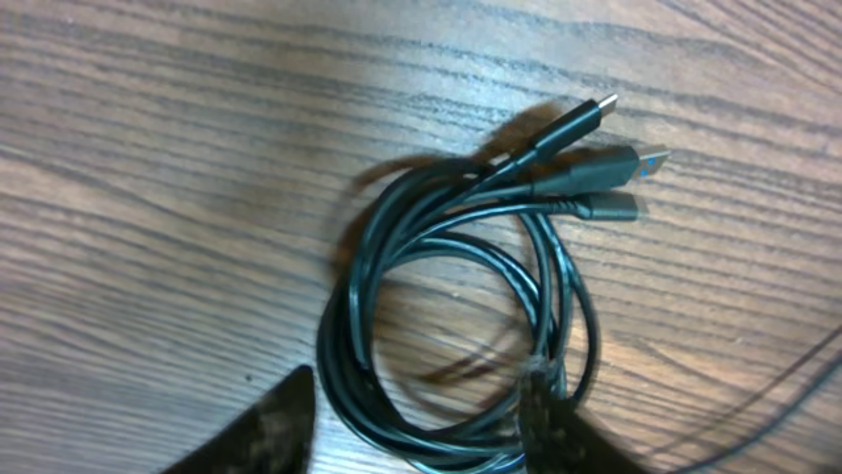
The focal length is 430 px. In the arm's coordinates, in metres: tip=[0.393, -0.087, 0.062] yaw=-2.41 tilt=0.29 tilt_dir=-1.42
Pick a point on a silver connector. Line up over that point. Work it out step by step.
Silver connector: at (609, 103)
Spot straight below the gripper: (390, 289)
Error right in the image ≈ 0.081 m
Error up in the image ≈ 0.069 m
Image right, in the arm's axes = (cos(yaw), sin(yaw)) = (cos(-2.41), sin(-2.41)) = (-0.744, -0.668)
Image up, in the arm's axes = (-sin(yaw), cos(yaw)) = (0.668, -0.744)
Move = error right · image right + error up · image up = 0.081 · (-0.744, -0.668) + 0.069 · (0.668, -0.744) = (-0.014, -0.105) m
Target = tip + move = (0.393, -0.087) + (-0.014, -0.105) = (0.379, -0.192) m
Distance to move = √((-0.014)² + (-0.105)²) = 0.106 m
Lined up before the move (within 0.02 m)? 0.106 ≥ 0.02, so no
